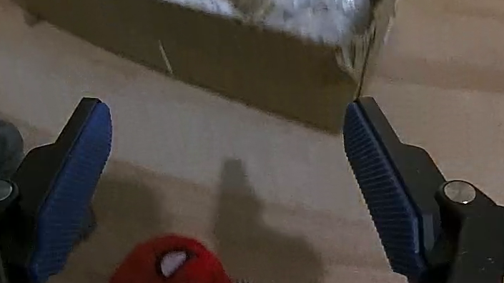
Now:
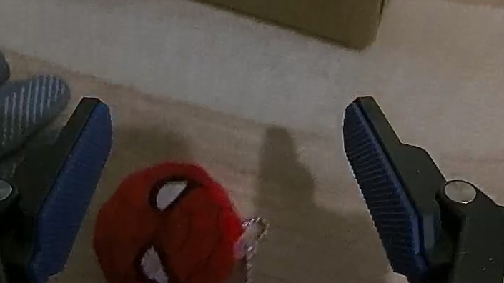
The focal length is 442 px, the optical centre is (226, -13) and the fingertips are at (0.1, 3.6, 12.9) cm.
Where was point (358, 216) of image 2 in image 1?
[331, 280]
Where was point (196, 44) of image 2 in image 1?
[193, 127]
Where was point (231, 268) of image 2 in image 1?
out of view
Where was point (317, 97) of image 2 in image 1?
[299, 178]
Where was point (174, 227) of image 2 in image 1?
out of view
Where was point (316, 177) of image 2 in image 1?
[297, 247]
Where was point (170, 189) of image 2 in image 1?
[173, 258]
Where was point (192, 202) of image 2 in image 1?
[191, 269]
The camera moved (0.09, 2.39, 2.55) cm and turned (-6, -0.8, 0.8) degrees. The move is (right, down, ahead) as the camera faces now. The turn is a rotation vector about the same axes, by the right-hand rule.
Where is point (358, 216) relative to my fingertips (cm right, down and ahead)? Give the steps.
Match in image 1: (331, 280)
Lens distortion: too large to triangulate
Depth ≈ 13.6 cm
Right of the camera ≈ 4.7 cm
Down from the camera ≈ 8.1 cm
Offset = (right, down, depth) - fingertips = (4.7, 8.1, 13.6) - (0.1, 3.6, 12.9) = (4.6, 4.5, 0.7) cm
Would the fingertips close on that exact spot? no
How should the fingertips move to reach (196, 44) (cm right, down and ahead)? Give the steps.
Match in image 1: (193, 127)
Lens distortion: too large to triangulate
Depth ≈ 21.4 cm
Right of the camera = (x - centre x) * depth / focal length = (196 - 226) * 21.4 / 442 = -1.5 cm
Down from the camera = (y - centre y) * depth / focal length = (44 - (-13)) * 21.4 / 442 = 2.8 cm
Offset = (right, down, depth) - fingertips = (-1.5, 2.8, 21.4) - (0.1, 3.6, 12.9) = (-1.6, -0.8, 8.5) cm
Would the fingertips close on that exact spot? no
